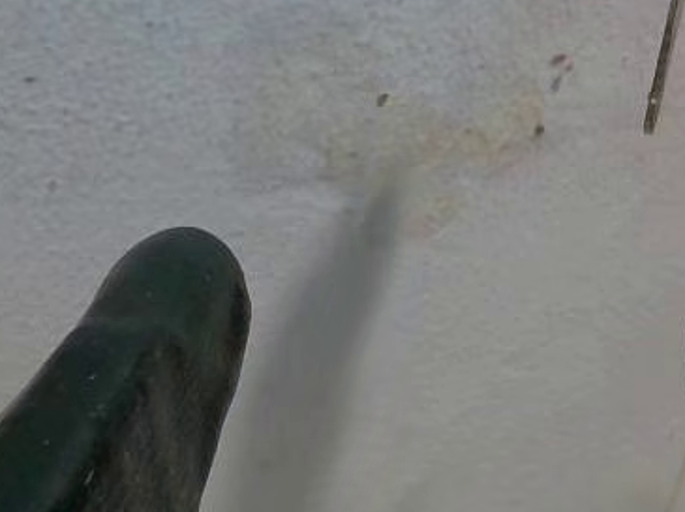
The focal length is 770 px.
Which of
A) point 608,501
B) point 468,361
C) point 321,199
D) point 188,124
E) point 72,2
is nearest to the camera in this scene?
point 72,2

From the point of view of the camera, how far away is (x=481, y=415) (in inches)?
13.68

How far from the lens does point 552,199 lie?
29.3cm

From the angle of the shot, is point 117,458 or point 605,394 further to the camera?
point 605,394

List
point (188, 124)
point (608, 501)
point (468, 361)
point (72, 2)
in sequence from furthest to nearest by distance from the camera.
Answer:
point (608, 501), point (468, 361), point (188, 124), point (72, 2)

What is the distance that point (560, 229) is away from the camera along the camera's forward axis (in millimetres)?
305

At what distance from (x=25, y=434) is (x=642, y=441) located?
1.399ft

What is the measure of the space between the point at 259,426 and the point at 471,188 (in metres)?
0.12

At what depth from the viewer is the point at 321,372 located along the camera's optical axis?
0.952 ft

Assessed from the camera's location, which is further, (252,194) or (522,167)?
(522,167)

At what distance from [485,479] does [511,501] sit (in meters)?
0.03

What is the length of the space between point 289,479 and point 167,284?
0.24m

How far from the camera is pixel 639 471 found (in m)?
0.45

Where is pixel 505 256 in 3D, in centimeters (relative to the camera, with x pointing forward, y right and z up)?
(29.9, 6.5, 0.0)

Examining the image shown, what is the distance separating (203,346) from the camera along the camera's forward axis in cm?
8.4

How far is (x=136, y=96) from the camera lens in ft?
0.68

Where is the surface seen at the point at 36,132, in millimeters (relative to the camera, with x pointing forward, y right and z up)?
(201, -77, 31)

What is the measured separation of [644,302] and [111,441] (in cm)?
33.6

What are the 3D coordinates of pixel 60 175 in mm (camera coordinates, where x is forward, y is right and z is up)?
(209, -74, 21)

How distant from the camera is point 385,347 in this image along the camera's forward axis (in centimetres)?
29.8

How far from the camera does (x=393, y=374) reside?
1.011ft

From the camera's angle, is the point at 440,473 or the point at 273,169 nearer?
the point at 273,169

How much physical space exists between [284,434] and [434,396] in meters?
0.07
